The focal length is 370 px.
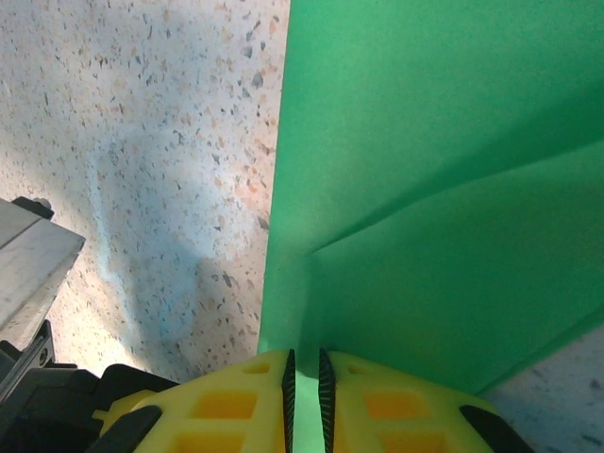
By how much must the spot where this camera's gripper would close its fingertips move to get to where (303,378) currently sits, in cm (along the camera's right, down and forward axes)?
(-0.1, 0.5, 0.6)

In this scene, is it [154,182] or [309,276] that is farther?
[154,182]

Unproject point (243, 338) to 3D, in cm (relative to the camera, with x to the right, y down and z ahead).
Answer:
(-1.9, 3.4, 11.5)

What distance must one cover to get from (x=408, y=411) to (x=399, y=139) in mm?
51

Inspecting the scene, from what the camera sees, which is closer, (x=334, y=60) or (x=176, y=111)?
(x=334, y=60)

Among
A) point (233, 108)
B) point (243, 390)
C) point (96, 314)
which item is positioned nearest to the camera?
point (243, 390)

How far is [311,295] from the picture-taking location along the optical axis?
3.53 inches

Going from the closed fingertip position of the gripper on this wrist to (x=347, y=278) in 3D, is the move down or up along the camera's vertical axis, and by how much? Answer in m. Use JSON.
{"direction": "up", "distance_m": 0.024}

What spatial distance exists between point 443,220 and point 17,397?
122mm

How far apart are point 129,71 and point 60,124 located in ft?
0.236

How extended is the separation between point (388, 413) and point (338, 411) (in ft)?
0.043

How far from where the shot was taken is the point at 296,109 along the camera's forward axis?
0.265 feet

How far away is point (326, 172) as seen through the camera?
0.259ft

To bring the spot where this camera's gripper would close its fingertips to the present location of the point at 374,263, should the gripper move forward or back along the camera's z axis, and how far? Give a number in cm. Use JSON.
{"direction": "back", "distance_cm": 1.7}

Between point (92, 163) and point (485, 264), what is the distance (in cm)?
15.6

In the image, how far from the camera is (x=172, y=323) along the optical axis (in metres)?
0.144

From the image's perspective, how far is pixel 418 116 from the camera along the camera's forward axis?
64 mm

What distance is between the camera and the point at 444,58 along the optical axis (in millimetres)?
60

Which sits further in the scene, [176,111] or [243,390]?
[176,111]

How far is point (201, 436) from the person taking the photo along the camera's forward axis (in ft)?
0.189

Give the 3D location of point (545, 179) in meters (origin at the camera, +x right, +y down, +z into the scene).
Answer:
(0.036, -0.008, 0.054)

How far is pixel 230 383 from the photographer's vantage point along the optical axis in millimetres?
71

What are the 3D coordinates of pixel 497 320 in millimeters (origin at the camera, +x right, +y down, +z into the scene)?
(33, 15, 63)

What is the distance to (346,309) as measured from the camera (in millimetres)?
83

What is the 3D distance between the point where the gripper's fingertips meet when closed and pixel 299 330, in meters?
0.009

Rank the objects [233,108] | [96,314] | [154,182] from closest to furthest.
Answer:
[233,108]
[154,182]
[96,314]

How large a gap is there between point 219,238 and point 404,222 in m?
0.061
